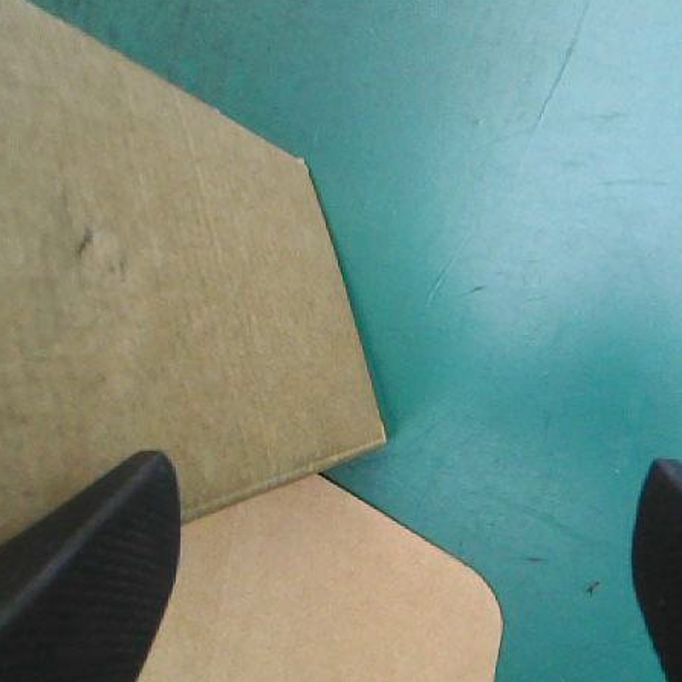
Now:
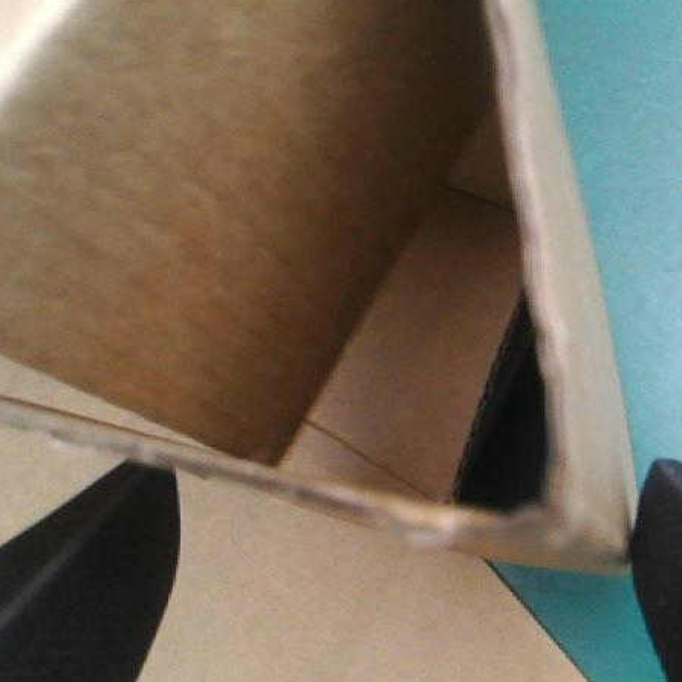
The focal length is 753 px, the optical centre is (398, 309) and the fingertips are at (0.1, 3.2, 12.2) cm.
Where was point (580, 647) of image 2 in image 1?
[386, 499]
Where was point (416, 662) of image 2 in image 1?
[275, 562]
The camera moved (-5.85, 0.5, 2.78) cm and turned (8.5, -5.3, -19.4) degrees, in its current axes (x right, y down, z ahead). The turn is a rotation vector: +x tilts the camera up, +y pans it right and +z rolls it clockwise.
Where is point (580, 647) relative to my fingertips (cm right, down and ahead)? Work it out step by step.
Match in image 1: (386, 499)
Lens distortion: small
With the camera's turn undone = (386, 499) rotated by (-8.5, 5.3, 19.4) degrees = (371, 617)
Parallax in x = 371 - 580 = -209 px
Pixels from centre = 371 - 398 = -27 px
Depth = (focal length * move right - pixels from centre * move ahead) / parallax = (753 * (-5.85) - (-27) * 2.78) / (-209) = (-4405.05 - (-75.06)) / (-209) = -4329.99 / (-209) = 20.7 cm
Right of the camera = (x - centre x) * depth / focal length = (580 - 398) * 20.7 / 753 = 5.0 cm
Down from the camera = (y - centre y) * depth / focal length = (647 - 309) * 20.7 / 753 = 9.3 cm
From the fingertips = (right, down, depth) - fingertips = (5.0, 9.3, 20.7) - (0.1, 3.2, 12.2) = (4.9, 6.1, 8.5) cm
If I closed now, would that point be between the fingertips? no
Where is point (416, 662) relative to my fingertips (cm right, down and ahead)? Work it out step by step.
Match in image 1: (275, 562)
Lens distortion: small
With the camera's turn undone = (275, 562) rotated by (-8.5, 5.3, 19.4) degrees = (240, 639)
Parallax in x = 240 - 416 = -176 px
Pixels from centre = 240 - 398 = -158 px
Depth = (focal length * move right - pixels from centre * move ahead) / parallax = (753 * (-5.85) - (-158) * 2.78) / (-176) = (-4405.05 - (-439.24)) / (-176) = -3965.81 / (-176) = 22.5 cm
Right of the camera = (x - centre x) * depth / focal length = (416 - 398) * 22.5 / 753 = 0.5 cm
Down from the camera = (y - centre y) * depth / focal length = (662 - 309) * 22.5 / 753 = 10.5 cm
From the fingertips = (right, down, depth) - fingertips = (0.5, 10.5, 22.5) - (0.1, 3.2, 12.2) = (0.4, 7.3, 10.3) cm
If I closed now, would that point be between the fingertips? no
